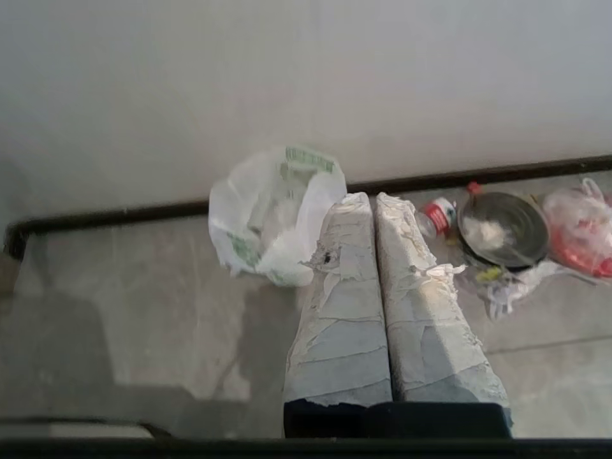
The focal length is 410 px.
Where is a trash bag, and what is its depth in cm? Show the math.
Pixel: (270, 210)
Endpoints: (245, 272), (298, 146)
Apparent span = sqrt((298 - 245)**2 + (272 - 146)**2) = 137 px
Physical span ~ 23.9 cm
Depth = focal length * physical span / apparent span = 410 * 23.9 / 137 = 71.5 cm
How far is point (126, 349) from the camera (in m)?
0.754
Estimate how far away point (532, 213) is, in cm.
78.7
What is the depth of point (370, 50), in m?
0.604
